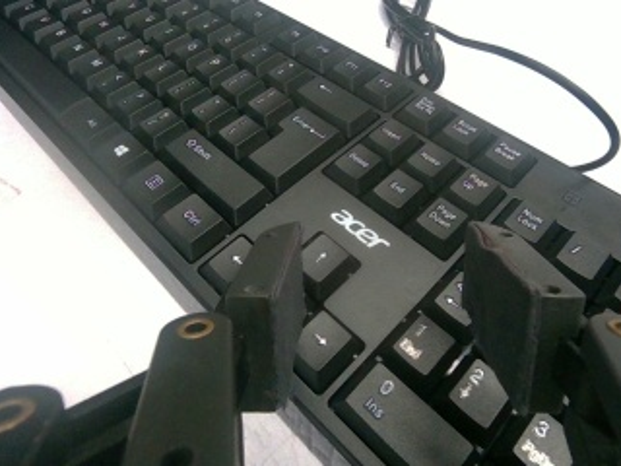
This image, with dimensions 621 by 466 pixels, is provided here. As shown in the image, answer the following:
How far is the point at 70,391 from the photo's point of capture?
0.136m

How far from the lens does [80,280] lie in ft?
0.524

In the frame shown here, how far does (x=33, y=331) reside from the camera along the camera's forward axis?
14.9cm

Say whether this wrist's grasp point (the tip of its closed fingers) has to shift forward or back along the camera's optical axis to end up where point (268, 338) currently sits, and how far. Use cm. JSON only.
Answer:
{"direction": "back", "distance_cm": 3.7}

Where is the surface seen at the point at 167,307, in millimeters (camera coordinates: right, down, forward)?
(-49, 26, 150)

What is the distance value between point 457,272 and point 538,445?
5.2cm

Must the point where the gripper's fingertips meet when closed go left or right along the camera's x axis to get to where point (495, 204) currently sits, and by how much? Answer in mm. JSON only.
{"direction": "right", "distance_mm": 46}

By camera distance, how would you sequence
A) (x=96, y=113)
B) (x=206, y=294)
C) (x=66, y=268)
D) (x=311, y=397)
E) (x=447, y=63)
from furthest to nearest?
(x=447, y=63) → (x=96, y=113) → (x=66, y=268) → (x=206, y=294) → (x=311, y=397)

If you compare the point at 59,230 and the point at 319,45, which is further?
the point at 319,45

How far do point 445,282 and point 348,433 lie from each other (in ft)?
0.174

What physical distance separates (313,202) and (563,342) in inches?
3.89

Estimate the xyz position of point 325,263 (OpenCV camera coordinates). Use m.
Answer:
(0.005, 0.010, 0.133)

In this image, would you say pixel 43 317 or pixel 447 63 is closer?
pixel 43 317

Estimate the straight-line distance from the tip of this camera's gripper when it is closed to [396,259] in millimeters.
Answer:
26

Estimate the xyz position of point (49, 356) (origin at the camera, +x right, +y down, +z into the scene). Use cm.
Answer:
(-8.4, 4.0, 14.4)

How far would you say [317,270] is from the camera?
0.132 meters

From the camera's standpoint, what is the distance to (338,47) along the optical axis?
198mm

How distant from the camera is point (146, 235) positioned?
0.496 ft

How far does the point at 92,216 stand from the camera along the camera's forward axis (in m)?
0.177

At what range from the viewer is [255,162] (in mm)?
159

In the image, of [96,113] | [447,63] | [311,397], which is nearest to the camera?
[311,397]

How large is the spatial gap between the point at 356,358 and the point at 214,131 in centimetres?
10.7

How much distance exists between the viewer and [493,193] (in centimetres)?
14.2

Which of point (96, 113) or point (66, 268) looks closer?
point (66, 268)

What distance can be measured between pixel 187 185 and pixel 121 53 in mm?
92

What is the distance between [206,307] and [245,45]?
5.16 inches

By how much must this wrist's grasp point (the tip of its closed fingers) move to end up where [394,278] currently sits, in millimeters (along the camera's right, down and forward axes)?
(8, 8, 20)
